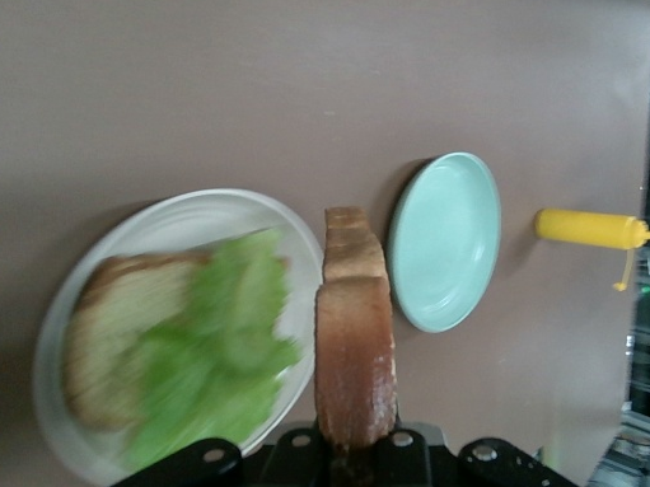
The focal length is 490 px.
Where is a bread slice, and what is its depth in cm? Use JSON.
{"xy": [354, 343], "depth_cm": 12.2}
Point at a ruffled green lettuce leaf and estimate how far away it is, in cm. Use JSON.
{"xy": [218, 350], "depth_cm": 33.0}
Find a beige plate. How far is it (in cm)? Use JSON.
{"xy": [56, 337], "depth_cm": 27.7}
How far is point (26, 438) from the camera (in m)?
0.279
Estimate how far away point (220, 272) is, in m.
0.336
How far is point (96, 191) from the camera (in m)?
0.293
